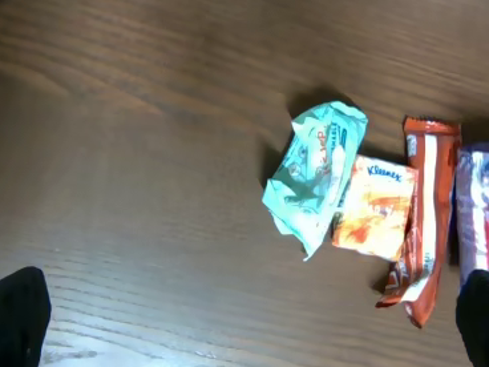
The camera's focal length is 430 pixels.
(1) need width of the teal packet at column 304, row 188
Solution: Best guess: 1.9 inches.
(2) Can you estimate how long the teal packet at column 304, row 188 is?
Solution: I'd put the teal packet at column 304, row 188 at 4.2 inches.
